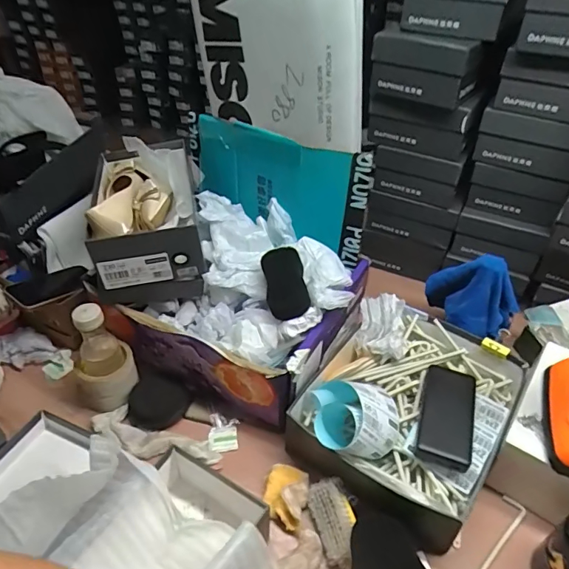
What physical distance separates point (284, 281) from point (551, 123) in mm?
508

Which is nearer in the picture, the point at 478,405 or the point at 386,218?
the point at 478,405

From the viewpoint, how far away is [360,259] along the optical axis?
84.0 centimetres

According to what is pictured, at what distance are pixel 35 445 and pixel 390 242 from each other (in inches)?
30.07

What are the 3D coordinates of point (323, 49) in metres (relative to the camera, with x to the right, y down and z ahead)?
(0.055, -0.333, 0.657)

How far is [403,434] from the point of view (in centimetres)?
67.1

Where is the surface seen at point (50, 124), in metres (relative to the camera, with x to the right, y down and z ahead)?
(-0.437, -0.299, 0.867)

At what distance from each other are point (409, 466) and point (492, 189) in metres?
0.533

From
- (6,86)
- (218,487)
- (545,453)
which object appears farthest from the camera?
(6,86)

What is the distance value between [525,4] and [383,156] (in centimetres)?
31.6

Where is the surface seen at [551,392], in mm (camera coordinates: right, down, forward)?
(366, 147, 636)

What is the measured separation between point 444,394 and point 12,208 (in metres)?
0.756

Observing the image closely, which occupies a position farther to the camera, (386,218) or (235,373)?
(386,218)

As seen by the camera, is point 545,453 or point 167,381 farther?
point 167,381

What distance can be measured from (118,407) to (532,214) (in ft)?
2.636

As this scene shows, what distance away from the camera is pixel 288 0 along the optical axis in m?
0.739

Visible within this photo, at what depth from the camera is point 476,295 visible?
30.92 inches

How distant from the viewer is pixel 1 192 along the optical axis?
77.2cm

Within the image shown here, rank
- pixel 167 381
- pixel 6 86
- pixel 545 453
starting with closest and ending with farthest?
pixel 545 453 → pixel 167 381 → pixel 6 86

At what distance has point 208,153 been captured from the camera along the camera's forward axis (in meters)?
0.875

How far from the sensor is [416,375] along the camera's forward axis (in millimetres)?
751

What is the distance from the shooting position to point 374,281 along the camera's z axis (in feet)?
3.473

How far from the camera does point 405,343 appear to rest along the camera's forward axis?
769 millimetres
